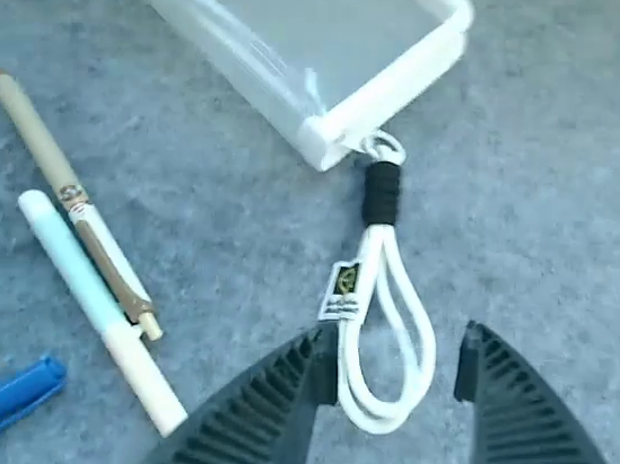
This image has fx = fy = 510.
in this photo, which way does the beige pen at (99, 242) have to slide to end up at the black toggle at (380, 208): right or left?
right
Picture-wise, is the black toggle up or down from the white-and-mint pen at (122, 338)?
up
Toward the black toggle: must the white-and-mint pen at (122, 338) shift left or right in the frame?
right
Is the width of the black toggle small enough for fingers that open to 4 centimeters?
Yes.
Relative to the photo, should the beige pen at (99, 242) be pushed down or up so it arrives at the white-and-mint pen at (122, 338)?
down
